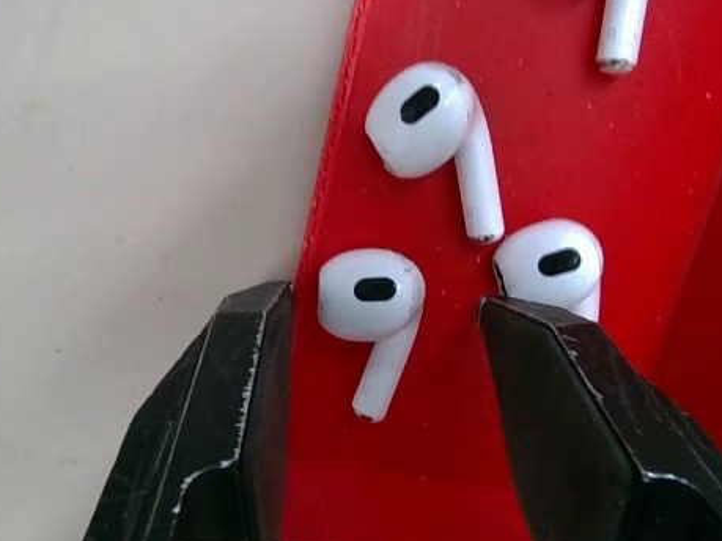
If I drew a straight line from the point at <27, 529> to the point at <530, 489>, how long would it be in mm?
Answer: Around 91 mm.
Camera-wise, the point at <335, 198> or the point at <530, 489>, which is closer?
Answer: That would be the point at <530, 489>.
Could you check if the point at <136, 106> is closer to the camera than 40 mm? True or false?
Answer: False.
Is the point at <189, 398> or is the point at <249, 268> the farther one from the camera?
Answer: The point at <249, 268> is deeper.
